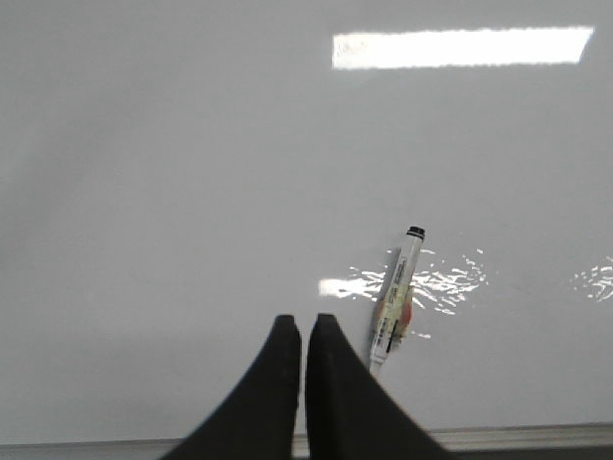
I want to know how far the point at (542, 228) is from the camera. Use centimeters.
44.1cm from the camera.
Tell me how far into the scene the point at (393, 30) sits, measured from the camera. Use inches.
Its depth is about 18.4in.
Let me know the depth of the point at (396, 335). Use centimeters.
The depth is 40.8cm.
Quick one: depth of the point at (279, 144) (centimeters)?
I'd say 44.6cm.
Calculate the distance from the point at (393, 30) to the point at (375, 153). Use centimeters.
Roughly 12.6cm in a straight line.
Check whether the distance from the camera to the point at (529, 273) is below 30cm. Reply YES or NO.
NO.
